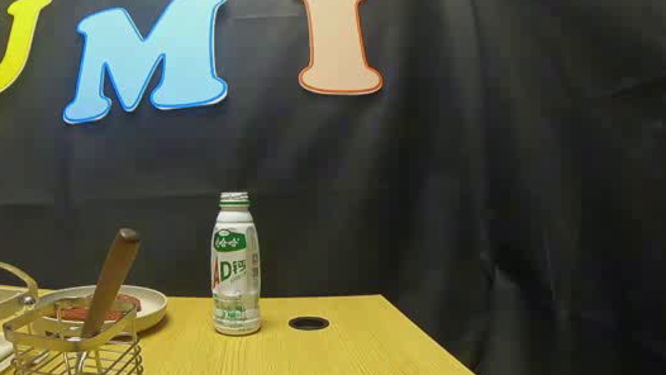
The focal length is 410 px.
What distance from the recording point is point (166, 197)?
0.68 m

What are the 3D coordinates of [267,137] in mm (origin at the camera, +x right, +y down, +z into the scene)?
(-113, -102, 721)

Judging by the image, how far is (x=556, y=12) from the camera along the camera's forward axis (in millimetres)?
629

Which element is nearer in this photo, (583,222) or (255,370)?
(255,370)

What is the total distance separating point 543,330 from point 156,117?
0.82 meters

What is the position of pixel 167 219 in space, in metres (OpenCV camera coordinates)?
(-0.286, 0.062, 0.680)

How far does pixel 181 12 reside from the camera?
0.72 meters

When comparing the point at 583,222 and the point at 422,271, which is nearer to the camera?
the point at 583,222

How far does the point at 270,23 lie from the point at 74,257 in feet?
2.07

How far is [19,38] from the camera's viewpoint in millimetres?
657

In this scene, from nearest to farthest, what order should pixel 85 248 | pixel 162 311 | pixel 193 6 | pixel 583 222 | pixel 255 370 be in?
1. pixel 255 370
2. pixel 162 311
3. pixel 583 222
4. pixel 85 248
5. pixel 193 6

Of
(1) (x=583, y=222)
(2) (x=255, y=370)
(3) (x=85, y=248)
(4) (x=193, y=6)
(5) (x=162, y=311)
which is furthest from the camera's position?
(4) (x=193, y=6)

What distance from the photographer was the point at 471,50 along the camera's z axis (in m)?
0.82

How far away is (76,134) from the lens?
66.8 cm

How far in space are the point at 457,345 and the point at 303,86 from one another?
2.153 feet

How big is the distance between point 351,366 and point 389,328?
0.466ft

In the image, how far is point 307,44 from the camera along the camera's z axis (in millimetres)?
748

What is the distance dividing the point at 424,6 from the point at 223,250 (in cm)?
72.5

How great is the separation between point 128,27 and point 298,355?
745mm

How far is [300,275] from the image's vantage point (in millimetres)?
715

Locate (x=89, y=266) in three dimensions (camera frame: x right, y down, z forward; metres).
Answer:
(-0.441, 0.160, 0.648)

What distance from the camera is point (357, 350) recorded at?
1.379 feet
